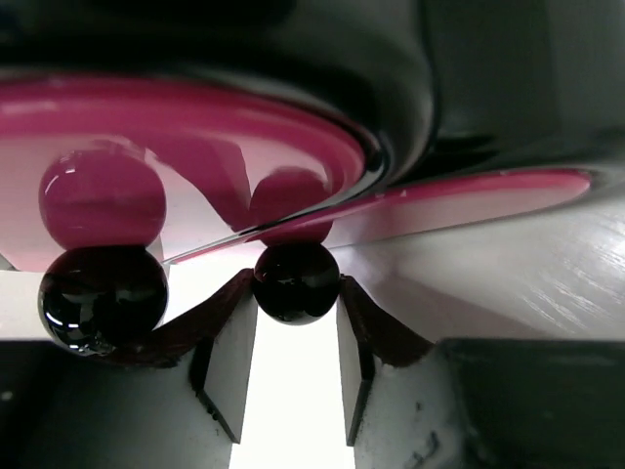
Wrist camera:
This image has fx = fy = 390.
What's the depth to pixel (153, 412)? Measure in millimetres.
57
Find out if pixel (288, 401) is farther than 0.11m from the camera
yes
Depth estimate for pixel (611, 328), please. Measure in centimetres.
9
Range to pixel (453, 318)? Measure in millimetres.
120
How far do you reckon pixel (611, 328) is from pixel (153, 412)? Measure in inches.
4
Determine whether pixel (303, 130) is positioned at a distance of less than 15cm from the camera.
yes
